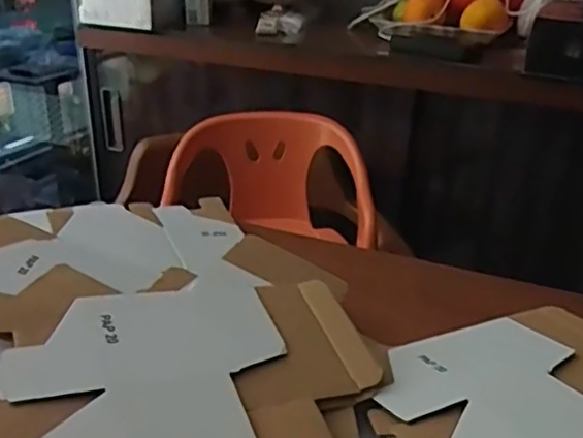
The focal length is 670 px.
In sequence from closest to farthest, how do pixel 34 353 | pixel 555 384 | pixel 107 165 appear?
pixel 34 353 < pixel 555 384 < pixel 107 165

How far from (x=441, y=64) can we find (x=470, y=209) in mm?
296

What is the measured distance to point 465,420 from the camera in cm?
43.3

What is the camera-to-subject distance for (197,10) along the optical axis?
4.447 feet

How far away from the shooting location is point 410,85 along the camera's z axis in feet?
3.831

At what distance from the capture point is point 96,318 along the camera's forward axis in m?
0.439

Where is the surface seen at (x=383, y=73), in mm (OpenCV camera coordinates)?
(159, -250, 1174)

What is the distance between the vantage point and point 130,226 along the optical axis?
27.75 inches

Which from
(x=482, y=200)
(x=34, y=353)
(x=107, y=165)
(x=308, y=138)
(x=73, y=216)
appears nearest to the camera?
(x=34, y=353)

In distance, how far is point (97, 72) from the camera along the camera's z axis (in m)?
1.432

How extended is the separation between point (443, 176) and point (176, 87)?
1.920 feet

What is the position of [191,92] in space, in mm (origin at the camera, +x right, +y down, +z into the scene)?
(-211, -265, 1424)

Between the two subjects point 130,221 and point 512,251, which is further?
point 512,251

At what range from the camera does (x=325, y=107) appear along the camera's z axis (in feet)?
4.402

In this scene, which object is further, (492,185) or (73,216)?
(492,185)

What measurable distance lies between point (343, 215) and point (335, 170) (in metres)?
0.086

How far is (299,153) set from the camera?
118.2cm

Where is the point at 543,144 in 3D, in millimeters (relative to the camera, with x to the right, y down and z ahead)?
(442, -130, 1183)

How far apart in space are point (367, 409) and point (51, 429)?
8.11 inches

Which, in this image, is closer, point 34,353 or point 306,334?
point 34,353

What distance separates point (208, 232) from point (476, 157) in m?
0.703

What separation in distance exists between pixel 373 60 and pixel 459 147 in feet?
0.792

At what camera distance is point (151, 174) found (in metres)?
1.240
